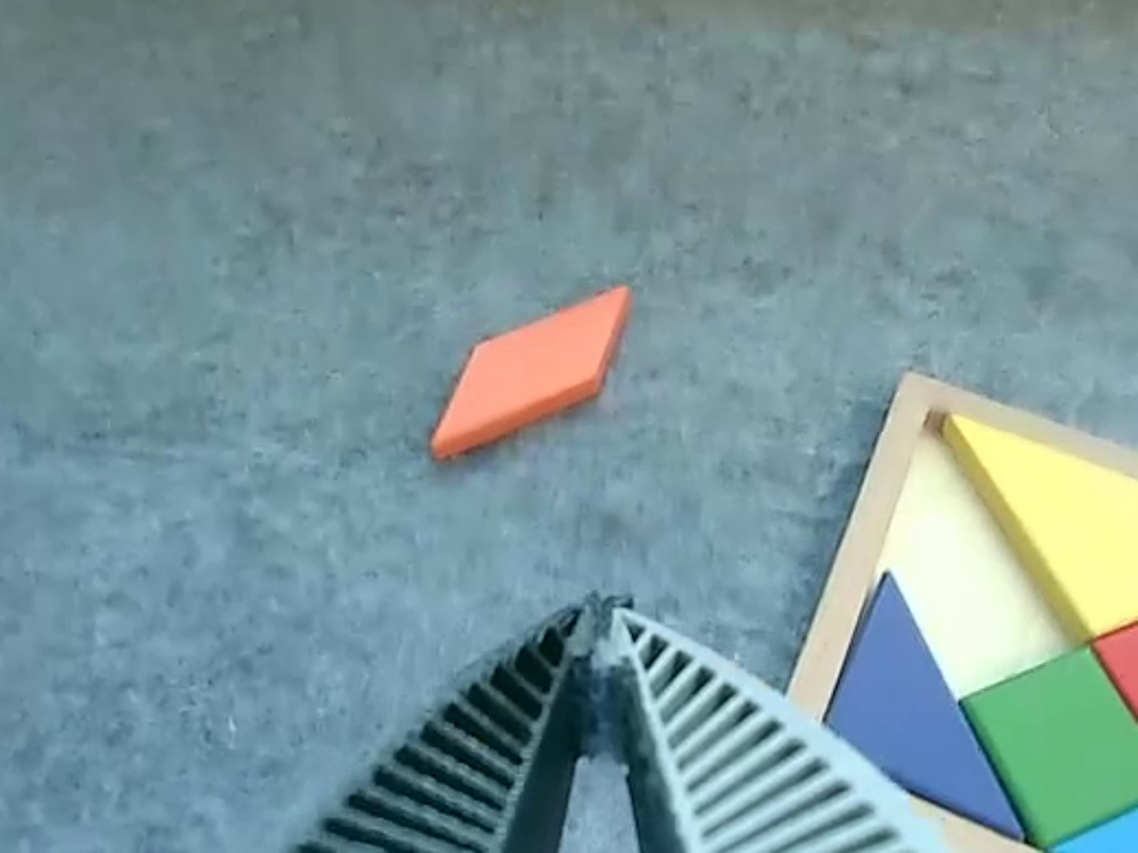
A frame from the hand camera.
Operator: What's the biggest dimension of the orange parallelogram? Report lengths in millimetres. A rough figure will do. Reply in plain English.
Robot: About 57 millimetres, I think.
